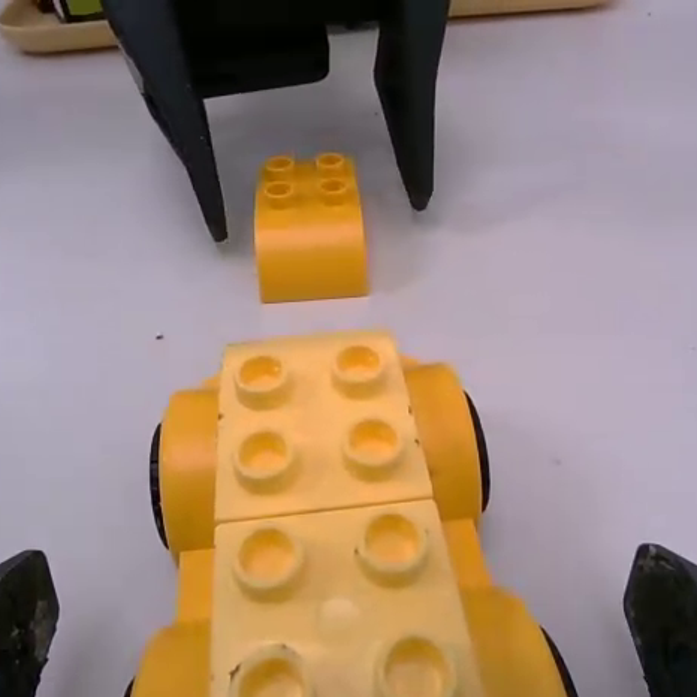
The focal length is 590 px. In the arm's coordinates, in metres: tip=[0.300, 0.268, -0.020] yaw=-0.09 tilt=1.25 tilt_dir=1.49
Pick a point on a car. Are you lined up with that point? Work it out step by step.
Car: pixel (323, 495)
Where the gripper would land if lowered straight down: (342, 580)
Offset right in the image ≈ -0.002 m
Offset up in the image ≈ 0.005 m
Image right, in the arm's axes = (cos(yaw), sin(yaw)) = (cos(-0.09), sin(-0.09)) = (0.996, -0.090)
Image up, in the arm's axes = (-sin(yaw), cos(yaw)) = (0.090, 0.996)
Move = offset right × image right + offset up × image up = -0.002 × (0.996, -0.090) + 0.005 × (0.090, 0.996) = (-0.002, 0.005) m
Target = tip + move = (0.300, 0.268) + (-0.002, 0.005) = (0.298, 0.273) m
Length of the move = √((-0.002)² + 0.005²) = 0.005 m
Lined up (within 0.02 m)? 0.005 < 0.02, so yes
